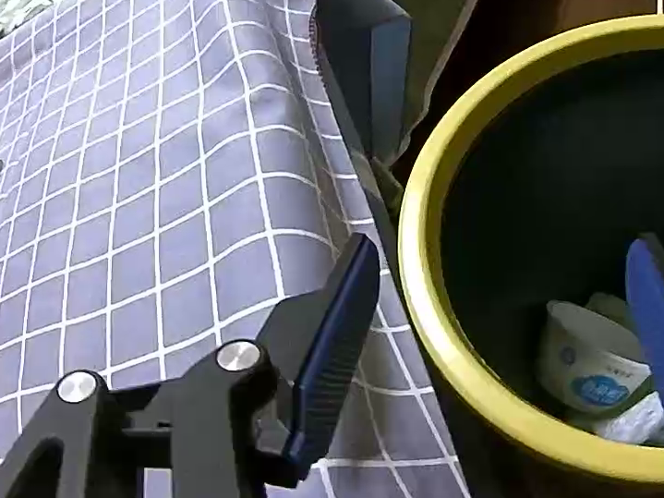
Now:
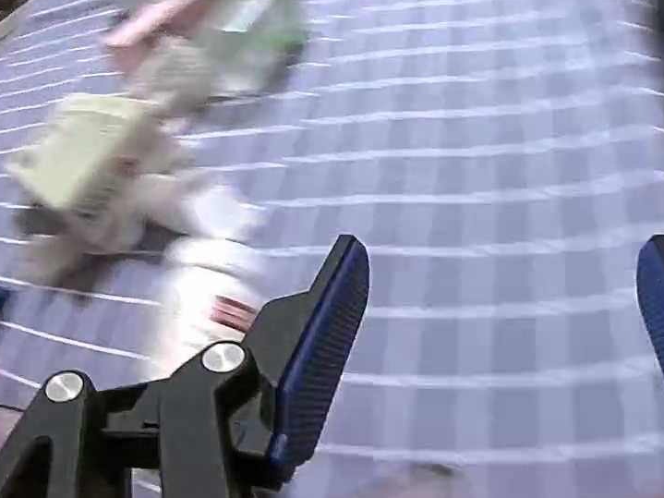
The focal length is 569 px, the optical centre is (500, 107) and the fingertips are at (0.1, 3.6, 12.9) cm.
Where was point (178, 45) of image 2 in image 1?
out of view
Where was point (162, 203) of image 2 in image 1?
out of view
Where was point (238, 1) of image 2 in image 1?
out of view
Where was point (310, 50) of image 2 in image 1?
[3, 180]
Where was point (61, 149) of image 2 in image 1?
out of view
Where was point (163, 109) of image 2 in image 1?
out of view
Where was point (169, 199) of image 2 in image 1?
out of view
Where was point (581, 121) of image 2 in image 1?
[211, 183]
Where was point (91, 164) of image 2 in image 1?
out of view
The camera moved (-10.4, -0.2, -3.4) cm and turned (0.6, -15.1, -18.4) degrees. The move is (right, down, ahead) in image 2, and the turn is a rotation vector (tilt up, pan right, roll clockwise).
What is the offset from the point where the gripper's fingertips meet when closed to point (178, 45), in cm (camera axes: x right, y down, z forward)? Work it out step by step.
Match in image 1: out of view, so can't triangulate
Estimated depth ~ 29.6 cm
Right of the camera ~ -19.0 cm
Down from the camera ~ -3.6 cm
From the fingertips = (right, down, depth) - fingertips = (-19.0, -3.6, 29.6) - (0.1, 3.6, 12.9) = (-19.1, -7.2, 16.7) cm
Between the fingers? no
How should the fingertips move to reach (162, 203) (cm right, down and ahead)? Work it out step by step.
Match in image 1: out of view, so can't triangulate
Estimated depth ~ 23.3 cm
Right of the camera ~ -16.1 cm
Down from the camera ~ 4.6 cm
From the fingertips = (right, down, depth) - fingertips = (-16.1, 4.6, 23.3) - (0.1, 3.6, 12.9) = (-16.2, 1.0, 10.4) cm
Between the fingers? no
